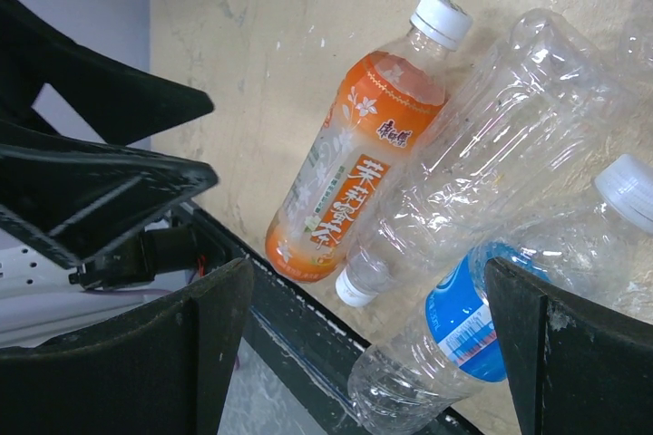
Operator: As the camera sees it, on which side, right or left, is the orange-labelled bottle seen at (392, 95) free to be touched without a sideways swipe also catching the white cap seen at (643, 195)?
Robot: left
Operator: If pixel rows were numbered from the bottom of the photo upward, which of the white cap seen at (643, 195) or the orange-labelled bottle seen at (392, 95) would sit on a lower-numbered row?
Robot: the white cap
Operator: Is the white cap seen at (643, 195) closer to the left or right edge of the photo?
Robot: right
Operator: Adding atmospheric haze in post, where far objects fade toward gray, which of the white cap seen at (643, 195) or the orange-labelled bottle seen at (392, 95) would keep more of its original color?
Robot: the white cap
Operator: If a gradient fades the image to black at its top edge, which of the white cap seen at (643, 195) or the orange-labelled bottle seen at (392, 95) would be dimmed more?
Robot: the orange-labelled bottle
